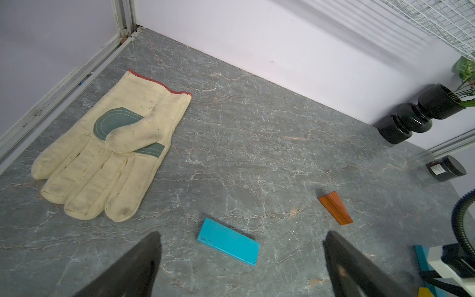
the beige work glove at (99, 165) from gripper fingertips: 0.239 metres
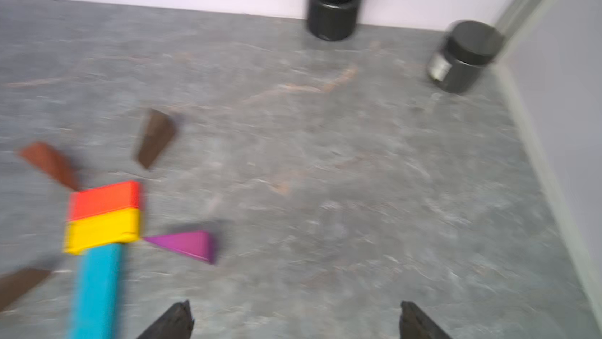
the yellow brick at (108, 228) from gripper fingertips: 0.228 metres
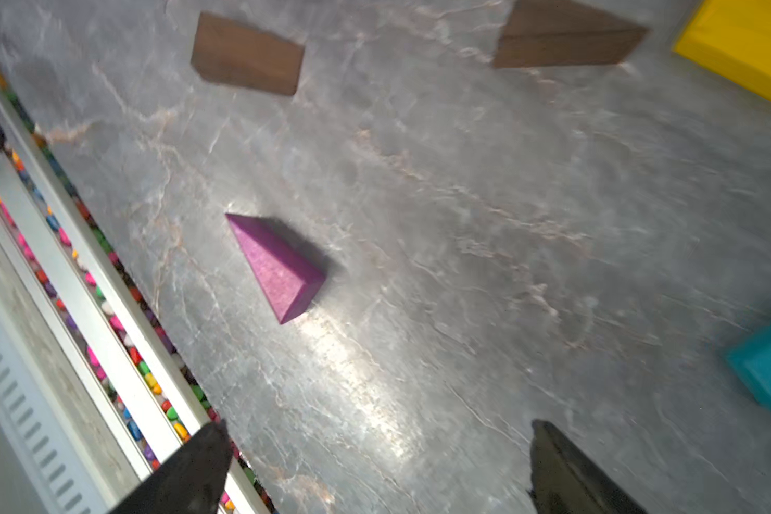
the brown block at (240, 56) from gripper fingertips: 0.202 metres
